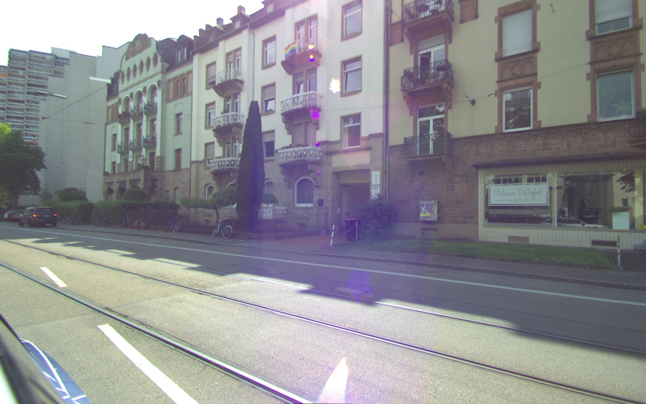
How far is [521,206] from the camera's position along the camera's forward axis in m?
18.1

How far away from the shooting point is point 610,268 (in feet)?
29.9

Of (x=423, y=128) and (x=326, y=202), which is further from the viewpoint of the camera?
(x=423, y=128)

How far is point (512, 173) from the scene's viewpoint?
50.5ft

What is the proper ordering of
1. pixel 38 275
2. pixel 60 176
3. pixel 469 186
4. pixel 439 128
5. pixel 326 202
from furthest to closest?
pixel 60 176
pixel 439 128
pixel 326 202
pixel 469 186
pixel 38 275

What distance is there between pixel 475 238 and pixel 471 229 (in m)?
0.43

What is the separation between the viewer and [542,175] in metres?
15.3

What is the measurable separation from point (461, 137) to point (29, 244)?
20.3m

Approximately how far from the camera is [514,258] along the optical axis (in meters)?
10.5

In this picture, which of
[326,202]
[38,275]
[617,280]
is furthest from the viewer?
[326,202]

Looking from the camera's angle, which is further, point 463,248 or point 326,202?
point 326,202

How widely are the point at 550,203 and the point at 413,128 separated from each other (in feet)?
24.1

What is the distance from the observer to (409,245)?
43.2 ft

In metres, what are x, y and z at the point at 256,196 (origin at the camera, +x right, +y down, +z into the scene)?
(-3.35, -0.25, 18.22)

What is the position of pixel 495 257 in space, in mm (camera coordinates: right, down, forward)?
(5677, 1760, 10722)

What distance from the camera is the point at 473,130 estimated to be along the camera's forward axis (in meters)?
16.5

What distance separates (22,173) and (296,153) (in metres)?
49.1

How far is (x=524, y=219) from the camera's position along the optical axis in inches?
593

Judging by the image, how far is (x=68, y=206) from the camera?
110 feet

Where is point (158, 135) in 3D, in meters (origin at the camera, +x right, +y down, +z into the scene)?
(-16.24, -6.42, 34.20)

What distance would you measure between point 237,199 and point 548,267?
1439cm

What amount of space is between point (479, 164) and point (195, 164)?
24112 millimetres

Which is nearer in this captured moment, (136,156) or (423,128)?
(423,128)
